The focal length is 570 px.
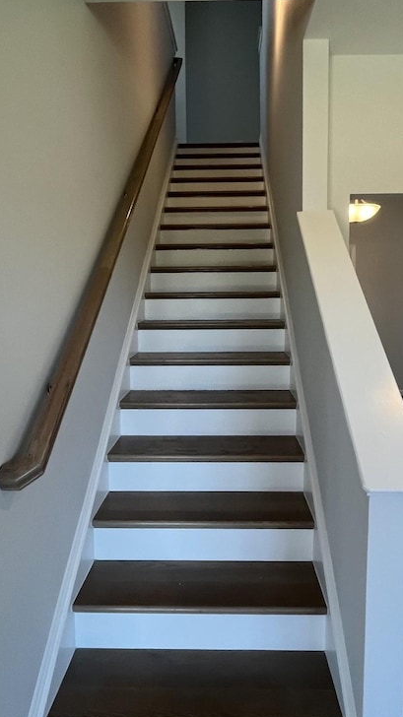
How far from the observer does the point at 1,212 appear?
1.31m

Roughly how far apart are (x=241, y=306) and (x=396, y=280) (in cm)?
401

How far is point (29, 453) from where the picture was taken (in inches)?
53.7

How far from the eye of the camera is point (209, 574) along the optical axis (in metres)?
1.97

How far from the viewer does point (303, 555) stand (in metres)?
2.05

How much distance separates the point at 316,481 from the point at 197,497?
46 centimetres

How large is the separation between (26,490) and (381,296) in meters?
5.74

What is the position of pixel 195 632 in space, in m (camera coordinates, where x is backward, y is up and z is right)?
(-1.82, -0.85, -0.02)

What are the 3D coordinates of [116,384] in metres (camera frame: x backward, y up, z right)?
(-2.51, -0.11, -0.37)

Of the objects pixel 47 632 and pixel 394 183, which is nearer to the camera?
pixel 47 632

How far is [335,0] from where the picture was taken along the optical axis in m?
1.86

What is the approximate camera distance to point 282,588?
188 centimetres

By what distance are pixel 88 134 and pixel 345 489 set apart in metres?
1.52

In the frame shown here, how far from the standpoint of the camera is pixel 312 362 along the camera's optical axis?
7.09 ft

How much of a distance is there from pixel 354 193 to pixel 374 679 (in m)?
1.84

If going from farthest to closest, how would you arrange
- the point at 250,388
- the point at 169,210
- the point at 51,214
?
the point at 169,210
the point at 250,388
the point at 51,214

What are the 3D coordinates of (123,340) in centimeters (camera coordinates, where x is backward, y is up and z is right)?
(-268, 9, -36)

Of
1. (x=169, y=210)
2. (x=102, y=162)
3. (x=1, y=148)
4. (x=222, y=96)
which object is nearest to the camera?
(x=1, y=148)

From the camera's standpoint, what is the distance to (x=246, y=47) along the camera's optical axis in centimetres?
611

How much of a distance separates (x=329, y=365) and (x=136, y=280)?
4.93 ft

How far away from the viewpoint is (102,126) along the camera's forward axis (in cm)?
228

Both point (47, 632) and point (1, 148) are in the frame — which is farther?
point (47, 632)

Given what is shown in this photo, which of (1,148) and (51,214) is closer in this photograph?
(1,148)
